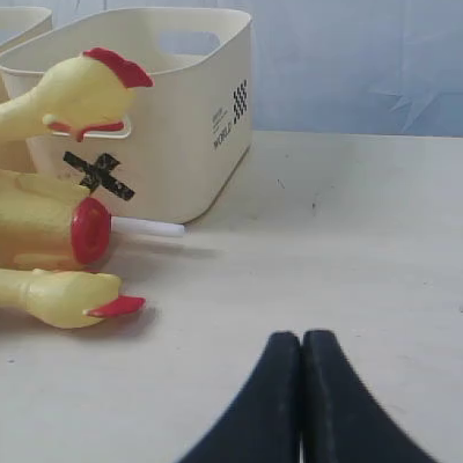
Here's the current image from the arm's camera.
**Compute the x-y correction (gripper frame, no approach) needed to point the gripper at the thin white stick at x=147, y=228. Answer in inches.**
The sideways and vertical offset from the gripper's axis to the thin white stick at x=147, y=228 is 5.1in left and 4.3in down.

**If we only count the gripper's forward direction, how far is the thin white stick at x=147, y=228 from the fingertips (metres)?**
It's 0.365m.

